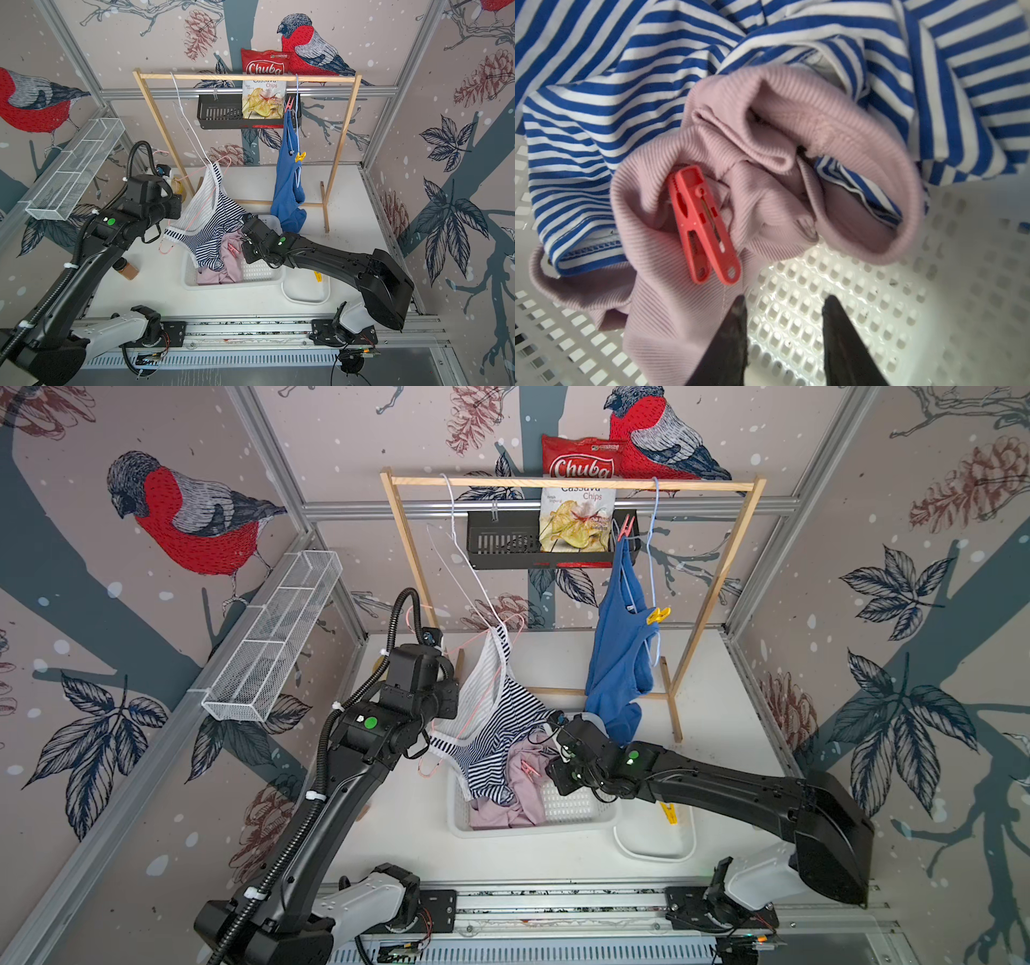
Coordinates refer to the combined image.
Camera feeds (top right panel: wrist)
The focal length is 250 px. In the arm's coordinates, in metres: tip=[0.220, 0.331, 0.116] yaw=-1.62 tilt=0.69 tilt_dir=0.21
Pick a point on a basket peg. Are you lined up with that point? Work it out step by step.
Basket peg: pixel (704, 225)
Going straight down, the gripper lands at: (810, 263)
Gap right in the image ~ -0.036 m
Gap up in the image ~ 0.027 m
Image right, in the arm's axes = (cos(yaw), sin(yaw)) = (cos(-1.62), sin(-1.62)) = (-0.049, -0.999)
Image up, in the arm's axes = (-sin(yaw), cos(yaw)) = (0.999, -0.049)
Move = gap right * image right + gap up * image up = -0.036 * (-0.049, -0.999) + 0.027 * (0.999, -0.049) = (0.029, 0.035) m
Goal = tip + move = (0.220, 0.331) + (0.029, 0.035) = (0.249, 0.366) m
Distance to move = sqrt(0.029**2 + 0.035**2) = 0.045 m
Lined up (within 0.02 m)? 0.045 >= 0.02, so no
